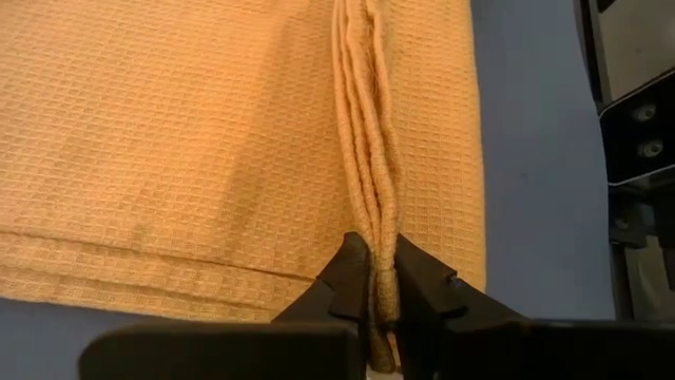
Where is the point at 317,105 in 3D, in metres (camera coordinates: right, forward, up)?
(-0.009, 0.139, 0.036)

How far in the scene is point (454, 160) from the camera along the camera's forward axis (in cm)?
12.9

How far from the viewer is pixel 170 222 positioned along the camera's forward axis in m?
0.115

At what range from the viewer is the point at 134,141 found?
12.4 cm

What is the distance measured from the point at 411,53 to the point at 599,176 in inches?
4.36

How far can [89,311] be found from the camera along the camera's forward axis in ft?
0.363

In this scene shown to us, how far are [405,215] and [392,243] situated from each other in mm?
29

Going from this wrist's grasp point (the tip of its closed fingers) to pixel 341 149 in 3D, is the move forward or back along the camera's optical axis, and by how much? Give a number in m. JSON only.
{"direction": "forward", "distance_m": 0.024}

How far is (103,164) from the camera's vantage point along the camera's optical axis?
119 millimetres

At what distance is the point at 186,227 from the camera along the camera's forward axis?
0.114 meters

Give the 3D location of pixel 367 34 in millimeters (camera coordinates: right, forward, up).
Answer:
(11, 136, 64)

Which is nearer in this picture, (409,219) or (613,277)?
(409,219)

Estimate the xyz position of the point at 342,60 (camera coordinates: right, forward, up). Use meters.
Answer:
(0.001, 0.135, 0.053)

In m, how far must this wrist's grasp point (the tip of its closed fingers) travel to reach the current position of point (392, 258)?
0.023

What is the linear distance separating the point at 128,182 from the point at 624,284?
20.4 centimetres

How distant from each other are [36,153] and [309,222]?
0.320 feet

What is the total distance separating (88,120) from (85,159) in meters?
0.016

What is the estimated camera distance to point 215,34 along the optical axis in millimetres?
147

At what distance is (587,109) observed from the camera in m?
0.179

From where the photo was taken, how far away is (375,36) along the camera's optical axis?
0.133 meters

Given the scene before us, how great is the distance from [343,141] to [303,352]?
0.308ft

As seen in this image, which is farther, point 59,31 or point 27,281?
point 59,31

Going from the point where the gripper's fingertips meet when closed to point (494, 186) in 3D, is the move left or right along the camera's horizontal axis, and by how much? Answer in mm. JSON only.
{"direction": "right", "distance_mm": 60}

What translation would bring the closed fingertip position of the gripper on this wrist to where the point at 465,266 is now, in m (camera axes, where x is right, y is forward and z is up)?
(0.033, 0.008, -0.006)
